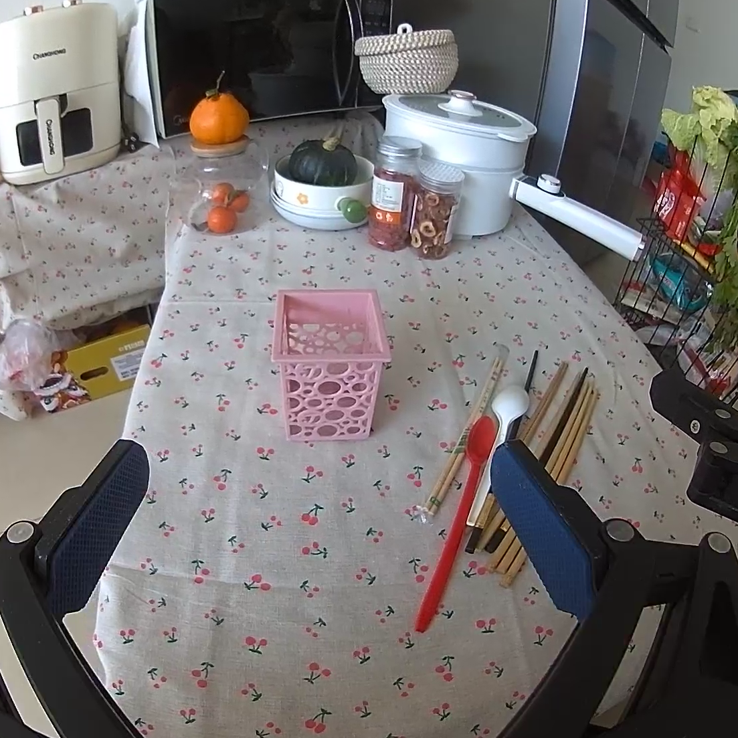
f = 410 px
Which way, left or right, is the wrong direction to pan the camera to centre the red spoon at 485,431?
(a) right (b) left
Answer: (b)
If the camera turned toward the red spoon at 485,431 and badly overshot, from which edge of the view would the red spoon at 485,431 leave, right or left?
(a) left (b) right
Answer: (a)
